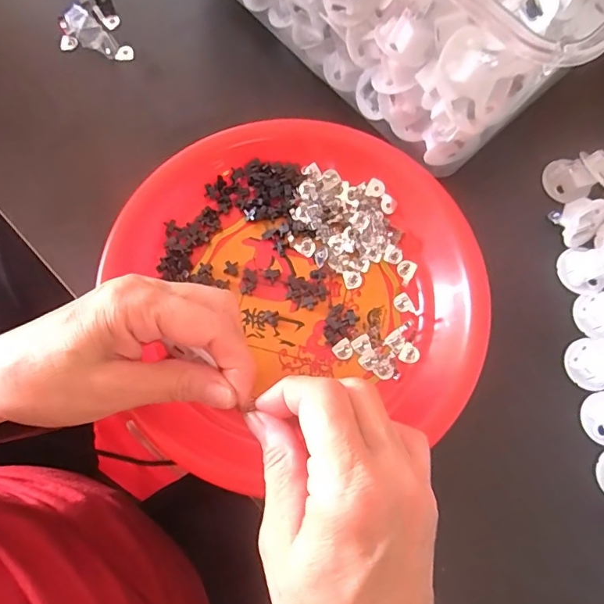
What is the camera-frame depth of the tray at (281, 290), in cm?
29.3
